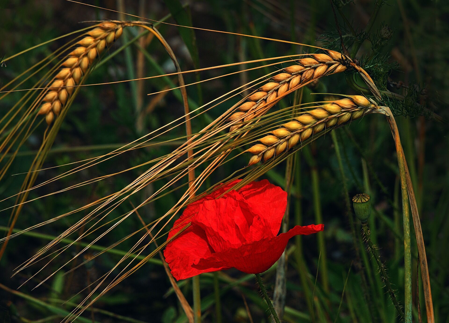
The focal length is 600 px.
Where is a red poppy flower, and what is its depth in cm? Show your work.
Location: (232, 231)
Endpoints: (165, 255), (321, 224)
Span in the image = √((321 - 165)² + (255 - 224)²) = 159 px
Real span ≈ 8.1 cm
Depth = focal length × real span / span in the image = 600 × 8.1 / 159 = 30.6 cm
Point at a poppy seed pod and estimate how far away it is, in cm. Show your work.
Location: (362, 206)
Endpoints: (360, 193), (363, 222)
Span in the image = √((363 - 360)² + (222 - 193)²) = 29 px
Real span ≈ 1.5 cm
Depth = focal length × real span / span in the image = 600 × 1.5 / 29 = 31.0 cm
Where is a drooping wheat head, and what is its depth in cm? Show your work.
Location: (310, 125)
Endpoints: (251, 153), (367, 99)
Span in the image = √((367 - 251)² + (153 - 99)²) = 128 px
Real span ≈ 6.3 cm
Depth = focal length × real span / span in the image = 600 × 6.3 / 128 = 29.5 cm
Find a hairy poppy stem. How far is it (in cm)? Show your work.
Location: (381, 268)
Endpoints: (362, 222), (403, 320)
Span in the image = √((403 - 362)² + (320 - 222)²) = 106 px
Real span ≈ 5.5 cm
Depth = focal length × real span / span in the image = 600 × 5.5 / 106 = 31.1 cm
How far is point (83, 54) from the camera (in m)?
0.349
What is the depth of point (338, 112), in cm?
29.6
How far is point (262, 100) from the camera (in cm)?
30.5
